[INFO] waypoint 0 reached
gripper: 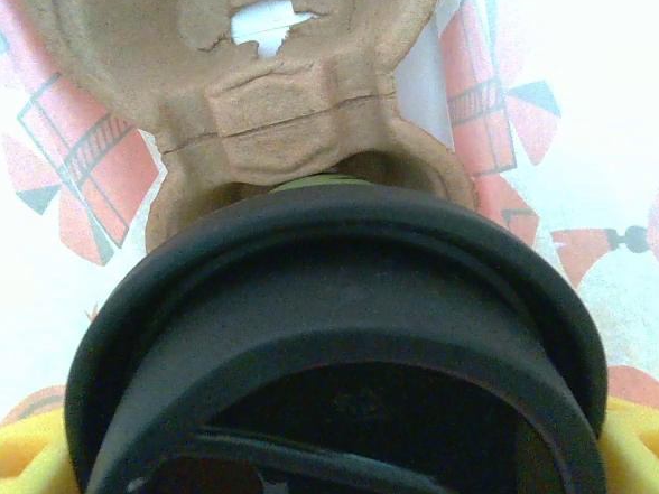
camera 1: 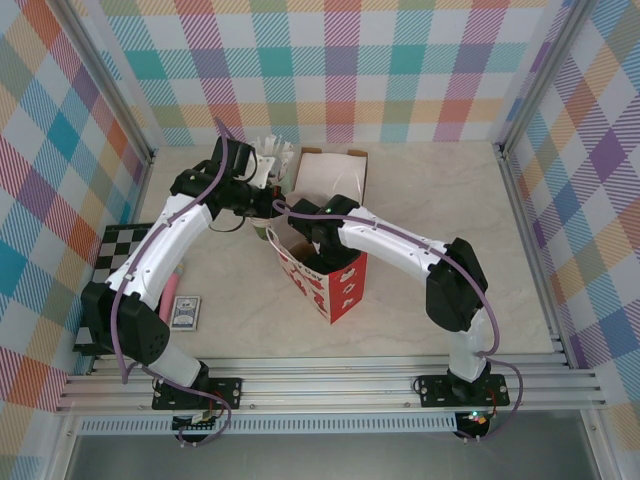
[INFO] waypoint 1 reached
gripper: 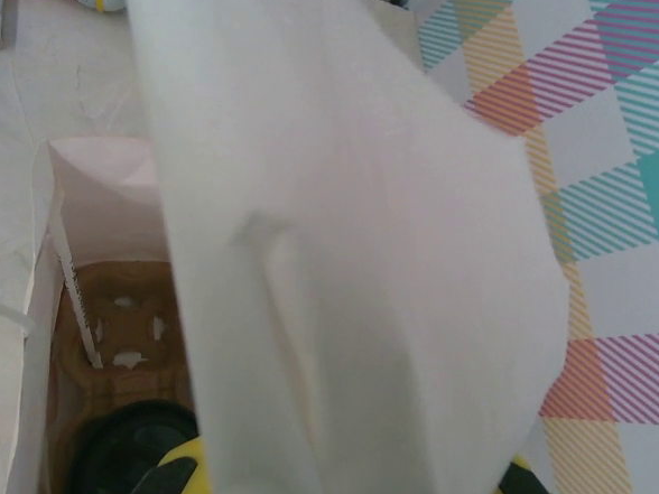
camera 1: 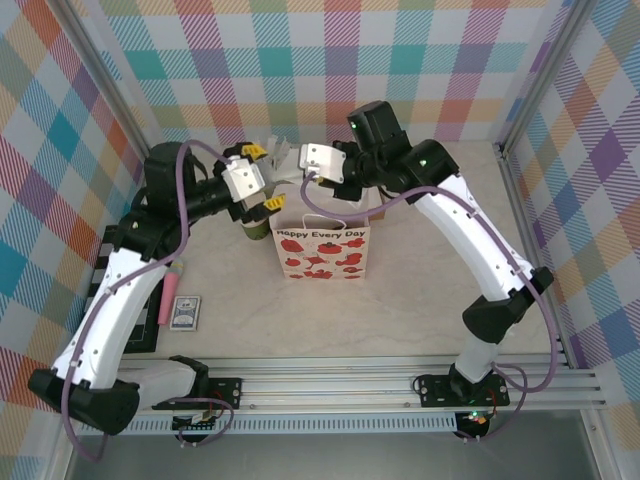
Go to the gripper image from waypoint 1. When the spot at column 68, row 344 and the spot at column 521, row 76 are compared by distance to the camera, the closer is the spot at column 68, row 344.
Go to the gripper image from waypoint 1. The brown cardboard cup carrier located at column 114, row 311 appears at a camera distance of 39.5cm.
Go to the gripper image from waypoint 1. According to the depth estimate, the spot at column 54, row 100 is 41.7cm from the camera.
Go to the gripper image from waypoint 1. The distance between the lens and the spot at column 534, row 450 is 54.2cm.
